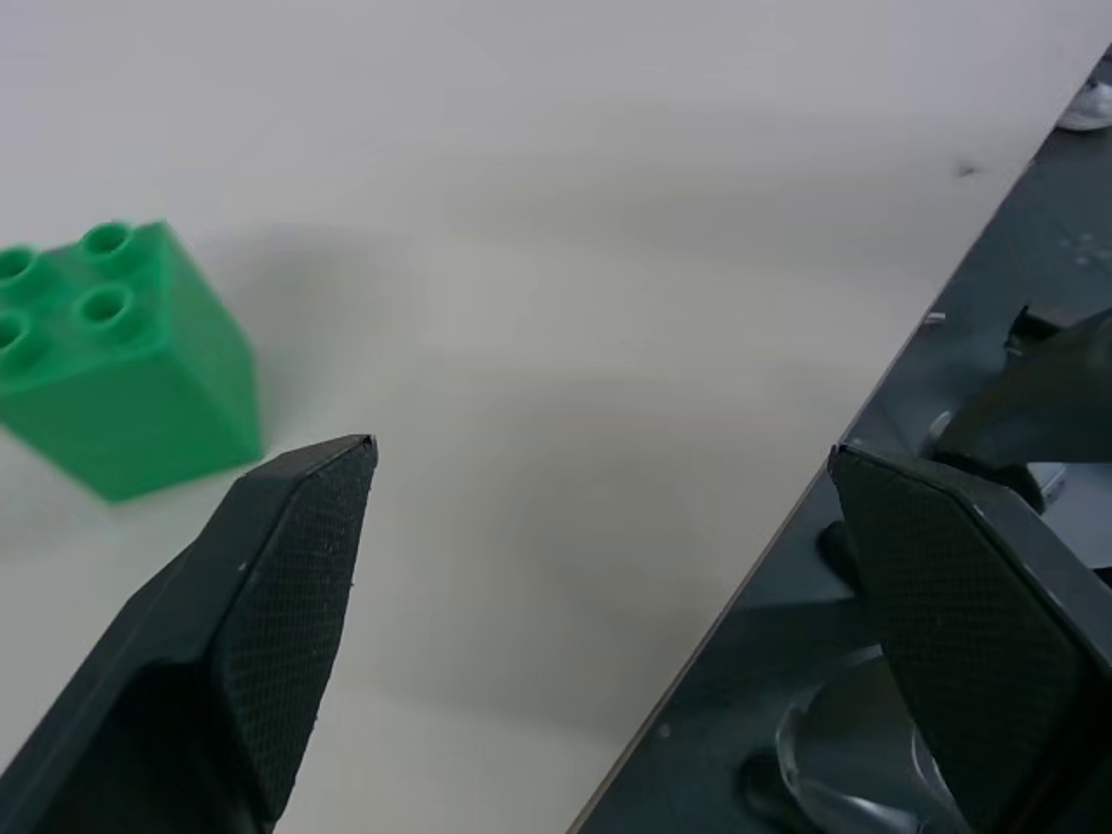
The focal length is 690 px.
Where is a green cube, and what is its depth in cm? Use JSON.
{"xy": [119, 362], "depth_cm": 11.7}
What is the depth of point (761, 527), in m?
0.142
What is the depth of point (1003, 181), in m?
0.201
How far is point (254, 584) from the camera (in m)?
0.062
